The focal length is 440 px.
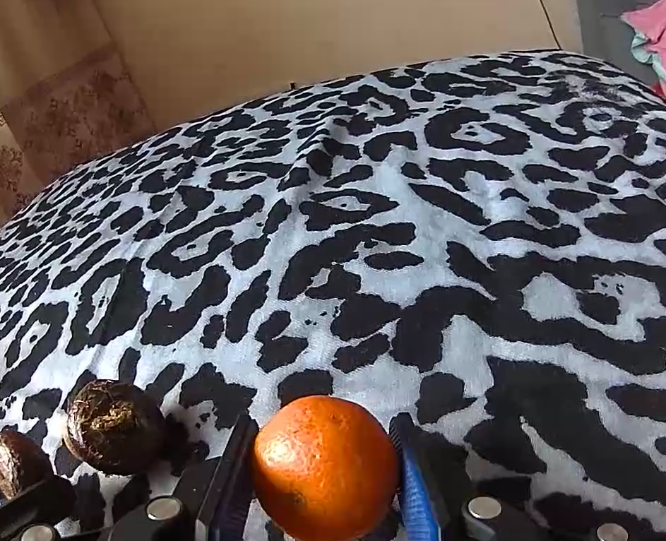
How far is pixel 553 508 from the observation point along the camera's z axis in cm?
10.5

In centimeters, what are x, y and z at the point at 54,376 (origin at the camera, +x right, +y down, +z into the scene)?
(-16.4, 5.9, 21.2)

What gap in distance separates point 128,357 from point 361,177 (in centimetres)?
16.9

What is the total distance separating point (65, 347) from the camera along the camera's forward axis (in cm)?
22.7

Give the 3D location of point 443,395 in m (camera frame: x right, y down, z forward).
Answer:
(0.039, 0.044, 0.145)

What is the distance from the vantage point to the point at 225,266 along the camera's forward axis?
0.231m

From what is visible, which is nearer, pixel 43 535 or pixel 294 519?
pixel 43 535

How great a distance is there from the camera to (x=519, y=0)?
1.193 meters

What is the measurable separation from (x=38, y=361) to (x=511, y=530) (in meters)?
0.274

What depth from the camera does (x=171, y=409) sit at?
175 millimetres

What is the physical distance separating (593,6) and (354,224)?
1.557 metres

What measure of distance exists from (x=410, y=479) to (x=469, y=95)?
0.314 m

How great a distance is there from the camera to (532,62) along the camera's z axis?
0.344m

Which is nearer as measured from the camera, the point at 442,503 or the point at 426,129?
the point at 442,503

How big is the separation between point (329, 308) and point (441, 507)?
122 mm

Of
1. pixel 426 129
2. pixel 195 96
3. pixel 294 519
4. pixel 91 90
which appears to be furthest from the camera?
pixel 195 96

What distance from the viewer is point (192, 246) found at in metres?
0.254

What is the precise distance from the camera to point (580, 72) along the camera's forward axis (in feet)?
1.019

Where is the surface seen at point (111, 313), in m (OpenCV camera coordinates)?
(-0.131, 0.023, 0.234)

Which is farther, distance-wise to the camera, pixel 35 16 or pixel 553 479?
pixel 35 16

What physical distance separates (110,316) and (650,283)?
0.280 m

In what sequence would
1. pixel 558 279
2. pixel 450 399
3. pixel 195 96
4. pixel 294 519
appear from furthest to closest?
1. pixel 195 96
2. pixel 558 279
3. pixel 450 399
4. pixel 294 519

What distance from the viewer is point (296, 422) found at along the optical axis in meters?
0.096
